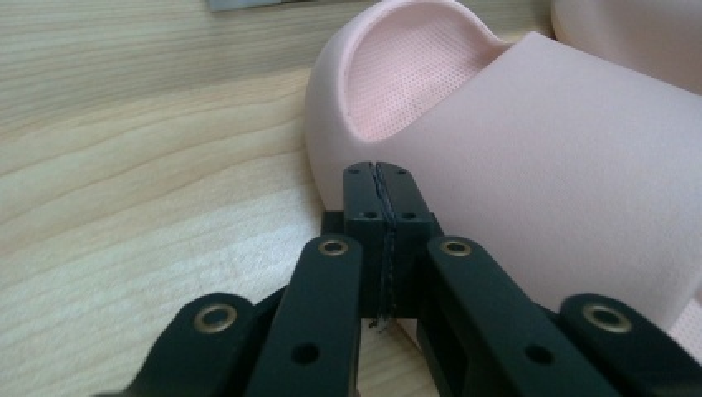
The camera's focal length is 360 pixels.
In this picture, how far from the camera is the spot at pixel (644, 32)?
approx. 17.9 cm
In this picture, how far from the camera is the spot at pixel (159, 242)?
approx. 12.4 cm
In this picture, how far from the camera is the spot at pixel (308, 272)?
approx. 6.9 cm
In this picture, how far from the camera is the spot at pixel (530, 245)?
approx. 9.3 cm
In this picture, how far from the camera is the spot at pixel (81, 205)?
approx. 12.4 cm
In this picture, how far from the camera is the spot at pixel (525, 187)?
approx. 10.5 cm
